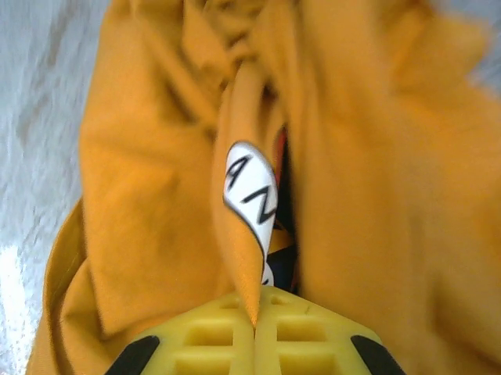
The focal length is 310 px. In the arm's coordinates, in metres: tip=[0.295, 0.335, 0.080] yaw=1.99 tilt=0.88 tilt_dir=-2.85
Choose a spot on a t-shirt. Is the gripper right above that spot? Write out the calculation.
T-shirt: pixel (149, 195)
Spot straight below the gripper: (236, 312)
Error right in the image ≈ -0.042 m
Error up in the image ≈ 0.047 m
Image right, in the arm's axes = (cos(yaw), sin(yaw)) = (cos(1.99), sin(1.99)) = (-0.407, 0.913)
Image up, in the arm's axes = (-sin(yaw), cos(yaw)) = (-0.913, -0.407)
Move = error right * image right + error up * image up = -0.042 * (-0.407, 0.913) + 0.047 * (-0.913, -0.407) = (-0.026, -0.057) m
Goal = tip + move = (0.295, 0.335) + (-0.026, -0.057) = (0.269, 0.278) m
Distance to move = sqrt((-0.026)^2 + (-0.057)^2) = 0.063 m
Lined up (within 0.02 m)? 0.063 >= 0.02, so no
